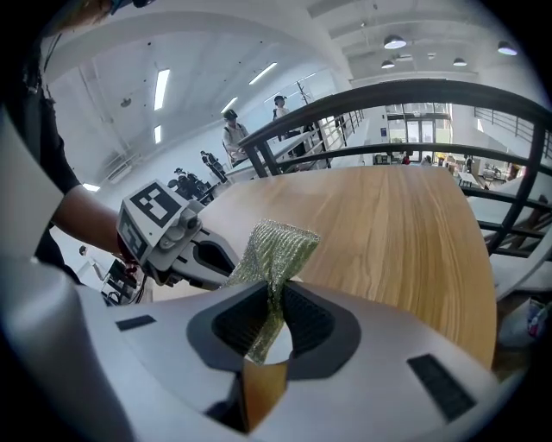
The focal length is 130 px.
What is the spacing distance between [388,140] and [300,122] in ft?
23.67

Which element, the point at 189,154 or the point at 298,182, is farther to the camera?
the point at 189,154

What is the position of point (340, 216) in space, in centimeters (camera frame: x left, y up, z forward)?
(-15.1, -0.1, 28.8)

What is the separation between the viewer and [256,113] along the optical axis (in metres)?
4.30

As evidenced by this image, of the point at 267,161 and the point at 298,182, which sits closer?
the point at 298,182

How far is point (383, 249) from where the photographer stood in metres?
0.18

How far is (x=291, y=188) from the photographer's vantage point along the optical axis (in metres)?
0.50

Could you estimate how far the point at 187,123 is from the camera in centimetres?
360.1

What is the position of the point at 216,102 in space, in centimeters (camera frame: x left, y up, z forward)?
(226.4, 433.8, 375.4)

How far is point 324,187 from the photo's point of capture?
15.95 inches

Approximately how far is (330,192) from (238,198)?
0.49m

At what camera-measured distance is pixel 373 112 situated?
13.086 ft

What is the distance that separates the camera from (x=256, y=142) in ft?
2.41

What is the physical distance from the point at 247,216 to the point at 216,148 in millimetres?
5625

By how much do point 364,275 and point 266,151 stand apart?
80.6cm

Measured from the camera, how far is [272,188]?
586mm

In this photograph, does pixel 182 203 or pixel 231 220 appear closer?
pixel 182 203

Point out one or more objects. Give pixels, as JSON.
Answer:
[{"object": "green-gold mesh cloth", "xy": [276, 247]}]
